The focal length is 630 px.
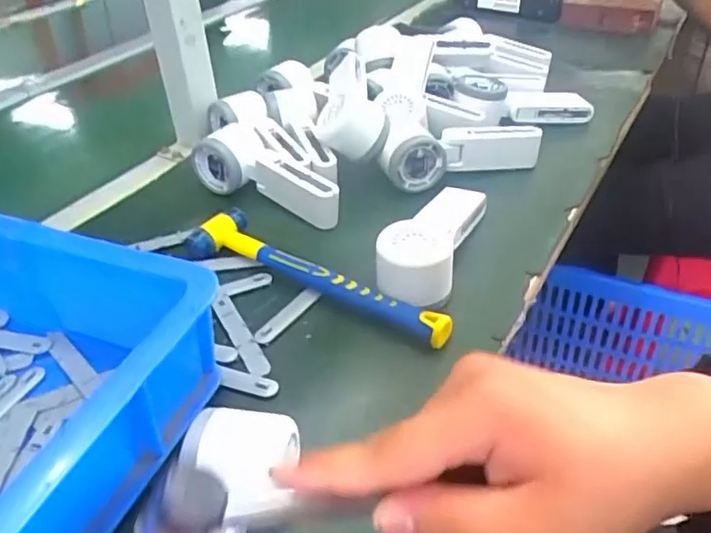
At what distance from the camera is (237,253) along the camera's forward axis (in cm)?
54.3

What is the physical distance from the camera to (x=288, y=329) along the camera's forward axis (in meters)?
0.474

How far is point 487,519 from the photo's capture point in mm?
245

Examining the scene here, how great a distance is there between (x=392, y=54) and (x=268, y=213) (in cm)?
27.9

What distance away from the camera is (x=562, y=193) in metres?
0.644

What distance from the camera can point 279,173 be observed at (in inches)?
23.14

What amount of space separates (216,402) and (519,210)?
1.184 feet

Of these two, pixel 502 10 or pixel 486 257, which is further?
pixel 502 10

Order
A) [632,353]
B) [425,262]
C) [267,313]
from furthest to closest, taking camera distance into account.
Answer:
[632,353] > [267,313] > [425,262]

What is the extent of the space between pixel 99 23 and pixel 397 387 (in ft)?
3.966

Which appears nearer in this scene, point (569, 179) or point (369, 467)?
point (369, 467)

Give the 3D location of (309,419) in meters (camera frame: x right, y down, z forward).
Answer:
(-0.031, 0.101, 0.414)

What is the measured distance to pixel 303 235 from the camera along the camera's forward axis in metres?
0.581

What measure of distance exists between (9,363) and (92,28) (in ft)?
3.574

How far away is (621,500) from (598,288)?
852mm

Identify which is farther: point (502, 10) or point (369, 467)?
point (502, 10)

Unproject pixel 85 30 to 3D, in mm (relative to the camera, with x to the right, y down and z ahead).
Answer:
(-569, -497, 1318)

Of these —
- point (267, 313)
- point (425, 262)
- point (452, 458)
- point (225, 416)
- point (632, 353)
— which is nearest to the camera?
point (452, 458)

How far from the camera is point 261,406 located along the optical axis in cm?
42.4

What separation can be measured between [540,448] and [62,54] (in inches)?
56.42

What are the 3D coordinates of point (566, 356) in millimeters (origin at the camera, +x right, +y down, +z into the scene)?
(375, 160, 1115)

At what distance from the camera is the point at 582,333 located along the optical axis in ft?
3.545

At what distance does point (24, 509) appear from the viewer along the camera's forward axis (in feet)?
0.882
